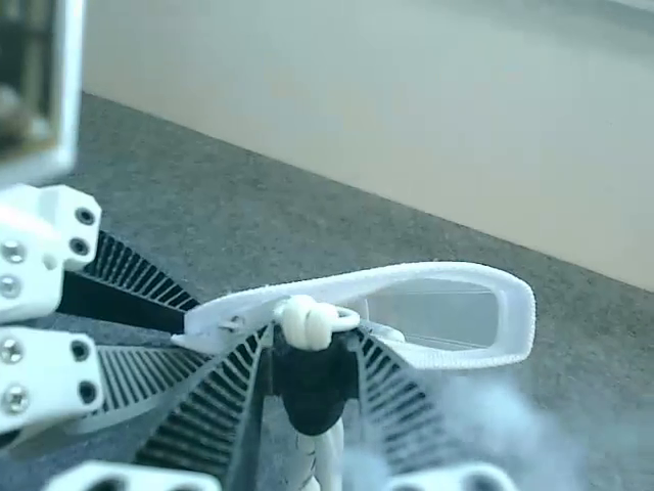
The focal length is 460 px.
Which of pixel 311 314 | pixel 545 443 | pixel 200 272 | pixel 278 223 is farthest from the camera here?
pixel 278 223

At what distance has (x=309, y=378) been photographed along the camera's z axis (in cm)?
12.1

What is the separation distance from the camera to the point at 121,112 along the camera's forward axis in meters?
0.597

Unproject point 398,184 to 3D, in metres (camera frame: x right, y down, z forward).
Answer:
(0.069, -0.072, 0.541)

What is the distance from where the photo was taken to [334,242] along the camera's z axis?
0.465 meters

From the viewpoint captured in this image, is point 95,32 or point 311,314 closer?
point 311,314

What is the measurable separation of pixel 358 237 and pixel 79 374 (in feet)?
1.205

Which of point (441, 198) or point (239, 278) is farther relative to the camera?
point (441, 198)

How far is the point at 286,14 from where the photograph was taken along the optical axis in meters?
0.477

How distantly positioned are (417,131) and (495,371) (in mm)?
265

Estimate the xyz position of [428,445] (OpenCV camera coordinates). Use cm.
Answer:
(1.6, 3.6, 8.4)

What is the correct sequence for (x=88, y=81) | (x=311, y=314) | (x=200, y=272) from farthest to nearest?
(x=88, y=81) > (x=200, y=272) > (x=311, y=314)

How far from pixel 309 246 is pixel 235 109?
21.1 cm

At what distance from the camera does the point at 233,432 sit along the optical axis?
9.1 cm

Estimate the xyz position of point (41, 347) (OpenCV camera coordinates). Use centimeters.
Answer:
(-7.5, 2.6, 11.7)

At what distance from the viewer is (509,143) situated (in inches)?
19.04

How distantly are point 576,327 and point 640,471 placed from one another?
141 mm

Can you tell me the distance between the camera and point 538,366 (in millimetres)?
387

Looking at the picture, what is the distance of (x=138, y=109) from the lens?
0.588 m

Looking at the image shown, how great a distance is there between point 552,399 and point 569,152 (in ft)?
0.823

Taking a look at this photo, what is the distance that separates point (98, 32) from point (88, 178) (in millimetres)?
199

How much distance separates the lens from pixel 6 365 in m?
0.105

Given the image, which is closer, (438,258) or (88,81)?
(438,258)
